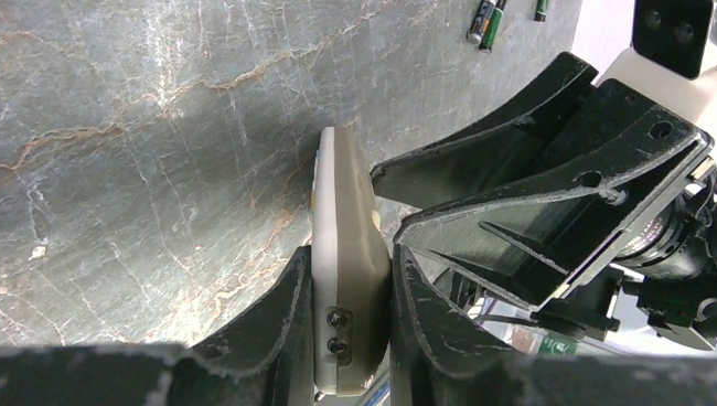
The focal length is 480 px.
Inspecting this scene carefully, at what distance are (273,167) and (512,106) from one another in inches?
4.75

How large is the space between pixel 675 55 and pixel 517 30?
0.250 metres

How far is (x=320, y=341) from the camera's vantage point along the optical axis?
115mm

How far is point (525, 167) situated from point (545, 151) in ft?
0.040

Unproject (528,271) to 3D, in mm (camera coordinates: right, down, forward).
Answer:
(79, 32, 222)

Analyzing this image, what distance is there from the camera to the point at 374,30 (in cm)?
24.4

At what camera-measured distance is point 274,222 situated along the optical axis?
0.220m

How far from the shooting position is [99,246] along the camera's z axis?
0.149 meters

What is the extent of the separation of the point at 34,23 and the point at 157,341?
0.091 metres

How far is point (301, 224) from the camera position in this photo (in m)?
0.239

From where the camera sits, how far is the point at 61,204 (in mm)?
135

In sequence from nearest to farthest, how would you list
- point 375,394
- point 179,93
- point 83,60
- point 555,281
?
point 83,60 < point 179,93 < point 555,281 < point 375,394

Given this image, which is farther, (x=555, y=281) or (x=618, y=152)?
(x=555, y=281)

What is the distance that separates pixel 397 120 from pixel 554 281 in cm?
13.3

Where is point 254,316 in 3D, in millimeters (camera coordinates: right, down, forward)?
(-21, 23, 96)

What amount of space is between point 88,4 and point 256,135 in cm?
7.8

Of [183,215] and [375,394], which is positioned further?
[375,394]

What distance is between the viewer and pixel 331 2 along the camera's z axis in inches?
8.23

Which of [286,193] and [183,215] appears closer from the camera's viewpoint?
[183,215]

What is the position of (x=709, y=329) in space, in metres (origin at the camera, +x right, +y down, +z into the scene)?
(0.210, 0.076, 0.284)

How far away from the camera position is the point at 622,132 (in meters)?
0.196

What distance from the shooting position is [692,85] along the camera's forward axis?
208mm

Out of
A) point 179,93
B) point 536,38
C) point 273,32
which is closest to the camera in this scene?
point 179,93
